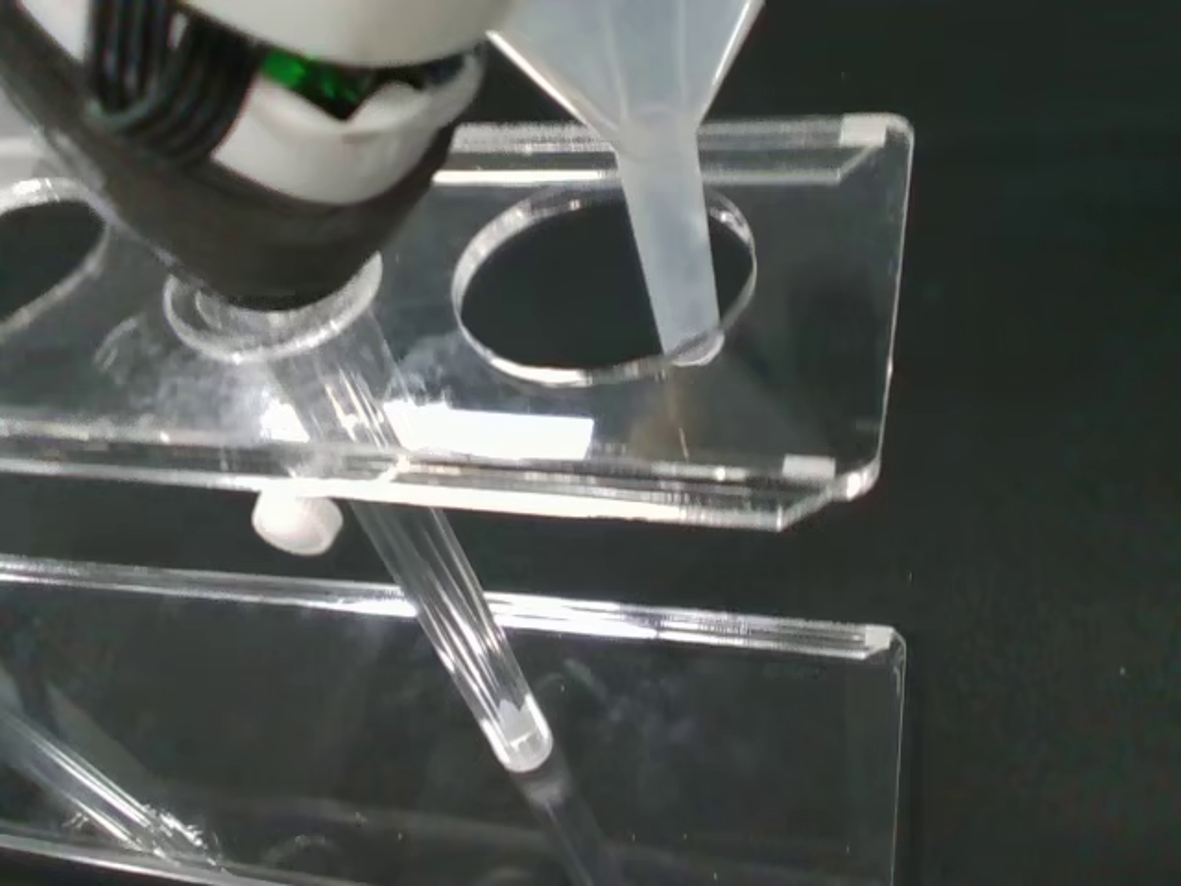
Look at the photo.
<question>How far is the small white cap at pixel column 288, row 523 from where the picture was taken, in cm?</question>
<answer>18.7</answer>
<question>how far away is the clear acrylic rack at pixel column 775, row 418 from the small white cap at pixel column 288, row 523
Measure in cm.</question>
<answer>8.7</answer>
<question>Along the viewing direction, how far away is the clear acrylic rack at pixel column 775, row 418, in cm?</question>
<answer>14.3</answer>
